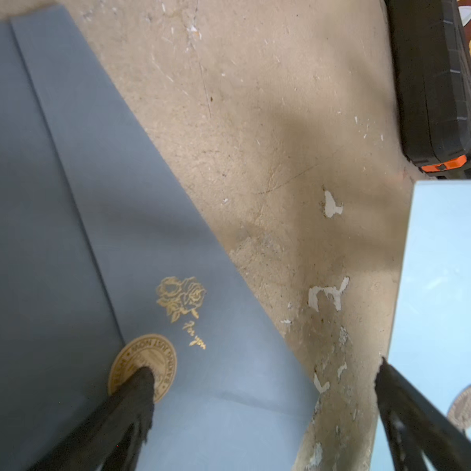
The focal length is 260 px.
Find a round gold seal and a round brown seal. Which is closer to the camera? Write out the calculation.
Round gold seal: pixel (150, 350), depth ≈ 10.3 cm
Round brown seal: pixel (469, 406), depth ≈ 13.6 cm
Compare the depths: 10.3 < 13.6
Closer to the camera: round gold seal
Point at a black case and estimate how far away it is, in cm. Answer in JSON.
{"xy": [435, 77], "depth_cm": 34.6}
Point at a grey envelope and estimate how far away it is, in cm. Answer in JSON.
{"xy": [48, 218], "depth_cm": 8.5}
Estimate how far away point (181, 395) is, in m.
0.11
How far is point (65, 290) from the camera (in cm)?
8.6
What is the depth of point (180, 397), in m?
0.11
